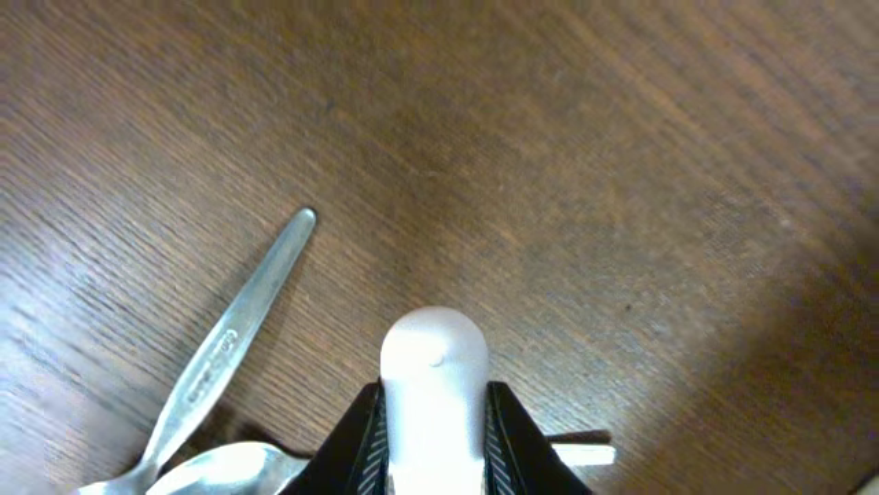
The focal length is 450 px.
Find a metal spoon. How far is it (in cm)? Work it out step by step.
Pixel: (206, 377)
Endpoints: (195, 353), (229, 380)
Apparent size = sqrt((229 - 195)**2 + (380 - 353)**2) = 43 px
Real size ~ 1.2 cm
Depth = focal length * real size / apparent size = 450 * 1.2 / 43 = 12.6 cm
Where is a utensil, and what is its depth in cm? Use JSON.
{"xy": [242, 468], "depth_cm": 13.6}
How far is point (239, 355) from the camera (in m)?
0.125
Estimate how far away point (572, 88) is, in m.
0.114
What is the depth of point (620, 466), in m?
0.140
